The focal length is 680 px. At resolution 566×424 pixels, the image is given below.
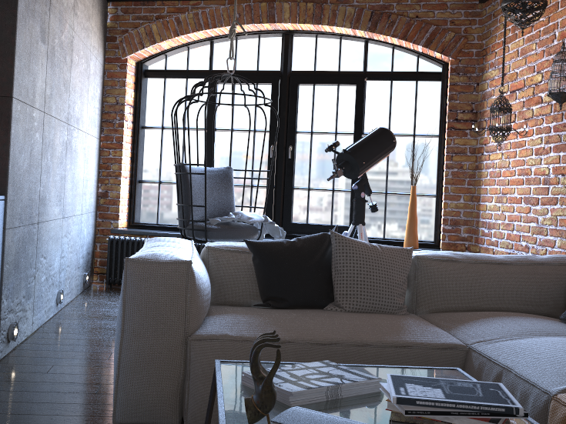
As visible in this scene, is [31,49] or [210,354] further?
[31,49]

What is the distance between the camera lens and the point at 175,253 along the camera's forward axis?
2.81m

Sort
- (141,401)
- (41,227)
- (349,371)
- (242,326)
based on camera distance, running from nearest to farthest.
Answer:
1. (349,371)
2. (141,401)
3. (242,326)
4. (41,227)

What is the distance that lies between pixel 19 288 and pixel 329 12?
3.55m

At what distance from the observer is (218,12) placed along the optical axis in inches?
237

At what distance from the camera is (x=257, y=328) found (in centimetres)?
276

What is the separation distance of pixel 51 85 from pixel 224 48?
40.8 m

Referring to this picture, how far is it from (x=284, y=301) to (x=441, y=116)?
3.34 metres

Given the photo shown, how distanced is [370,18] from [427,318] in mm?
3292

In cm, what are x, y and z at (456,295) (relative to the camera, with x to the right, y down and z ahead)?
(86, 41, 344)

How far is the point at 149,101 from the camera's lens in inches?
1703

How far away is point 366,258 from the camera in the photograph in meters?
3.21

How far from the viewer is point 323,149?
144 feet

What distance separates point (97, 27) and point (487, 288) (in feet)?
13.1

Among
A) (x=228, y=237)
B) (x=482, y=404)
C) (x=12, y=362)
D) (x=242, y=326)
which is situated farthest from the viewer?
(x=228, y=237)

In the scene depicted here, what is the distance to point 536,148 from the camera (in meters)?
4.66

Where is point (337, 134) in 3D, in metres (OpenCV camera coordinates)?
(0.49, -0.70, 6.17)

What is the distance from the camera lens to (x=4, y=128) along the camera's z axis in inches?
133

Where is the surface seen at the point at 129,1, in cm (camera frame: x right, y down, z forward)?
(-142, -196, 621)

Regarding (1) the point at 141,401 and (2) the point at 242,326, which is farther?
(2) the point at 242,326

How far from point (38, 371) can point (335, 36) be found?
4.04m

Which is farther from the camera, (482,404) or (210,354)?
(210,354)

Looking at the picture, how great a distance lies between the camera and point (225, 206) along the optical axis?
4.85 metres
